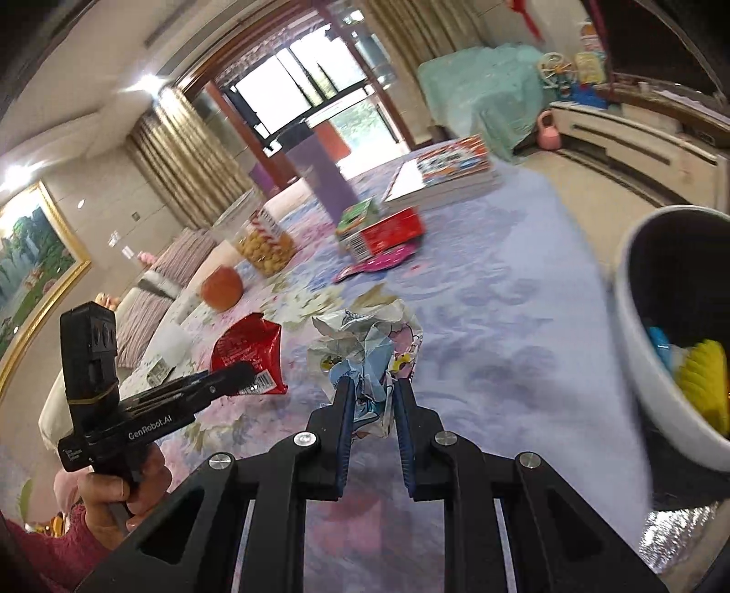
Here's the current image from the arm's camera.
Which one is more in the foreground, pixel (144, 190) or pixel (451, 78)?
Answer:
Pixel (451, 78)
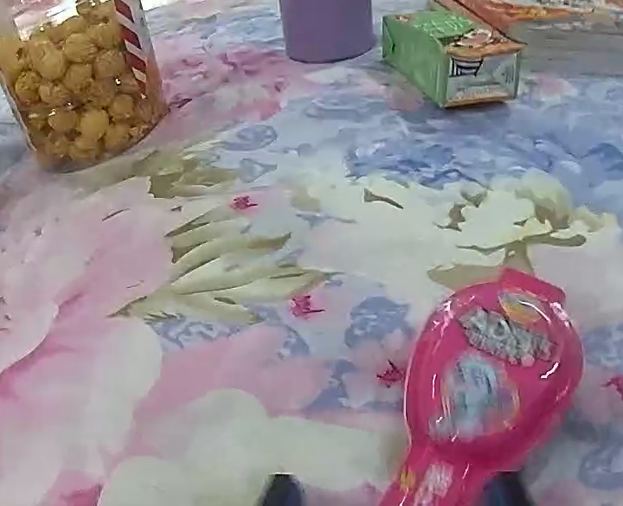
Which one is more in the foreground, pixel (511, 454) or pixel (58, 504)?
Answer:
Pixel (511, 454)
